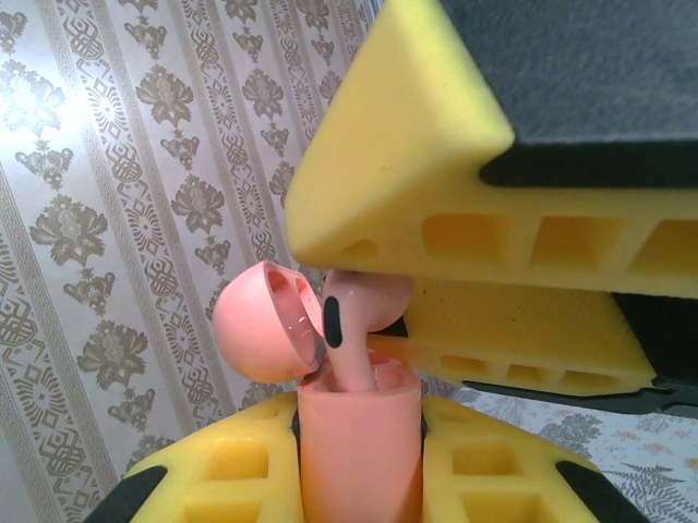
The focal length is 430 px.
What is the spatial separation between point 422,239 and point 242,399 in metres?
0.544

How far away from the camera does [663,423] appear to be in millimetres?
544

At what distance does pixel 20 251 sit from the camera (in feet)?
1.327

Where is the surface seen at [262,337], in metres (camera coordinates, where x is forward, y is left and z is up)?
(0.069, 0.015, -0.012)

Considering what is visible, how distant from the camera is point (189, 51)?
53.6 cm

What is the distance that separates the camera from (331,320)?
0.068 meters

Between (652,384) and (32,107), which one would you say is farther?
(32,107)

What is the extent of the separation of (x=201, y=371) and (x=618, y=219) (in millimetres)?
531

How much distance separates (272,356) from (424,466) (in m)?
0.029

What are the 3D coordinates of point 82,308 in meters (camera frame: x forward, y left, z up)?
(0.435, 0.279, -0.048)

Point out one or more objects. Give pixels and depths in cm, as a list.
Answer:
- lid (262,325): 6.9 cm
- orange-pink charging case (358,420): 6.4 cm
- orange-red earbud (347,325): 6.7 cm

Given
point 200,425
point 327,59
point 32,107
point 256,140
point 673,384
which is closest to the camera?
point 673,384

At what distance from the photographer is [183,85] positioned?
1.730 ft

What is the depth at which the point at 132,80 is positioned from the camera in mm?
487

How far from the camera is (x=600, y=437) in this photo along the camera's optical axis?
0.551 m

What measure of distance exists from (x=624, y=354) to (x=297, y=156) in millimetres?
601

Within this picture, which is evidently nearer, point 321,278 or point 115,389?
point 115,389

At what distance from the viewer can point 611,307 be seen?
0.082m
